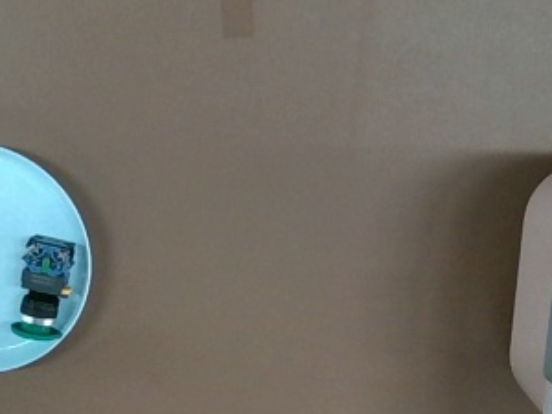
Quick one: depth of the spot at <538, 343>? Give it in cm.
50.5 cm
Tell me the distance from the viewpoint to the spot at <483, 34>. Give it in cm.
56.2 cm
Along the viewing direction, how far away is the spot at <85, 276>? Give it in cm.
55.1 cm
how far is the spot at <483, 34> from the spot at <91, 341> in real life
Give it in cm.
38.7 cm
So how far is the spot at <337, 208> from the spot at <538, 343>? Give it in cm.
17.6 cm
